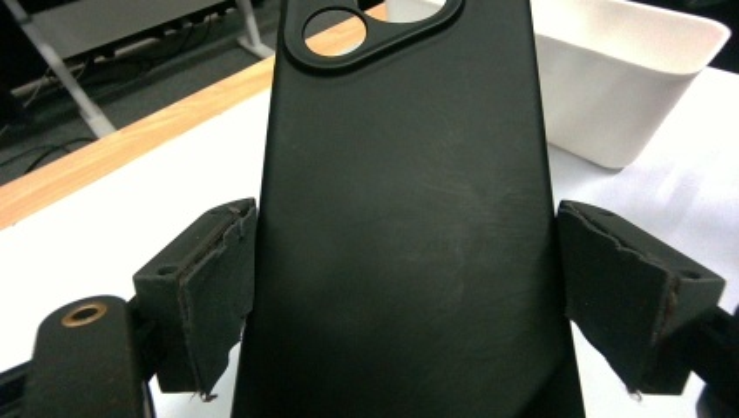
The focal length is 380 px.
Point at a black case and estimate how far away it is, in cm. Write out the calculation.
Position in the image: (408, 326)
Edges: (262, 208), (551, 208)
Span in the image = 551 - 262 = 289 px
Physical span ≈ 7.3 cm
Distance from the camera = focal length × physical span / span in the image = 380 × 7.3 / 289 = 9.6 cm
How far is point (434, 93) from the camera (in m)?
0.101
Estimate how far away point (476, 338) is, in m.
0.086
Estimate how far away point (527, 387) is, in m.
0.084
